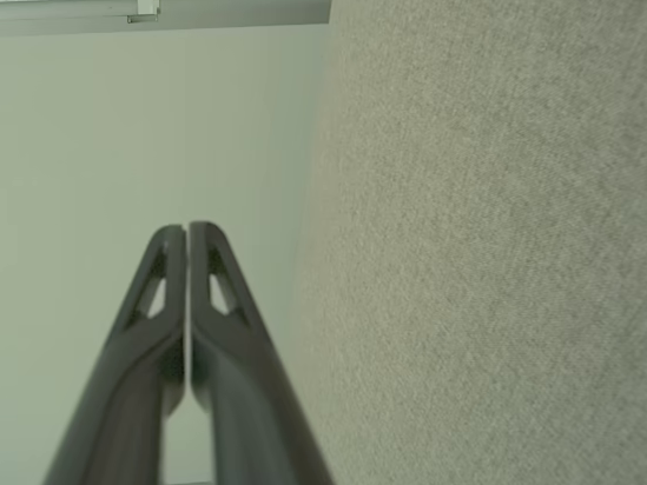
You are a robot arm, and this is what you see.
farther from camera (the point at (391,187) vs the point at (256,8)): the point at (256,8)
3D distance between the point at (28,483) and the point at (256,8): 40.1in
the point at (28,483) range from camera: 43.4in
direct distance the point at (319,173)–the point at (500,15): 8.9in
